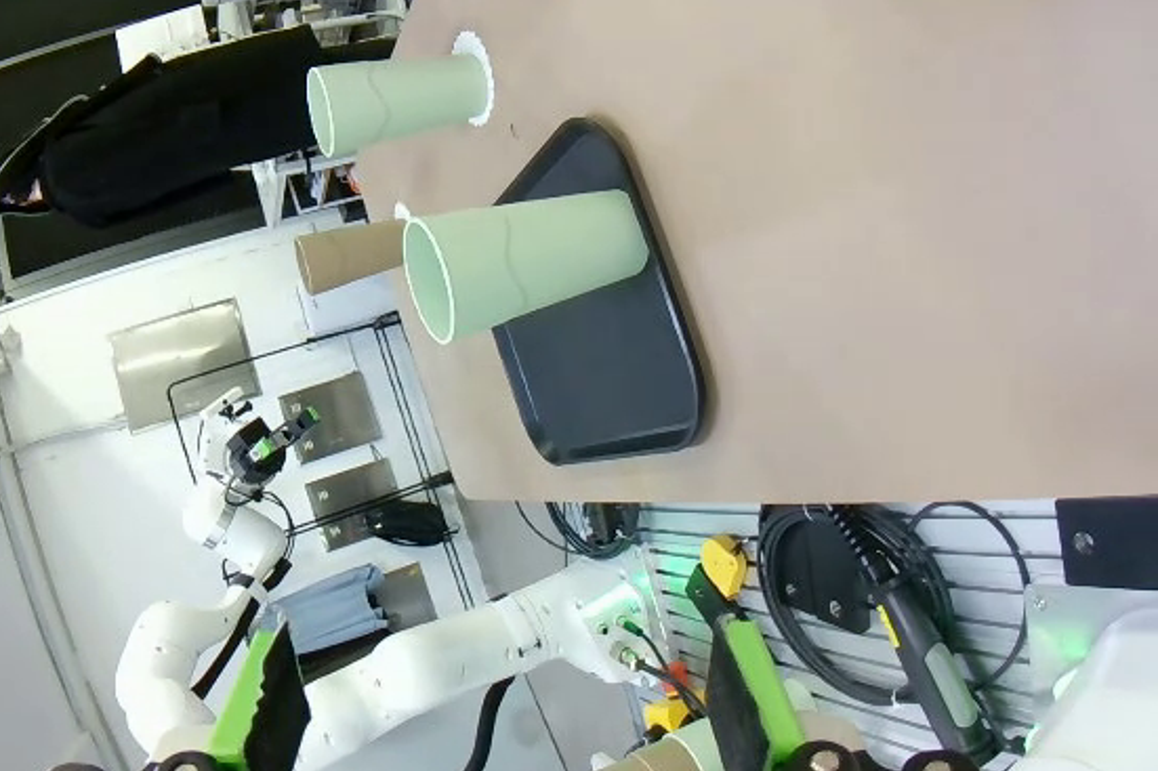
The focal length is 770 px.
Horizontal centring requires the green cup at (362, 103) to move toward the right.
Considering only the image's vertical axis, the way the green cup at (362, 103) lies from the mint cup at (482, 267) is up.
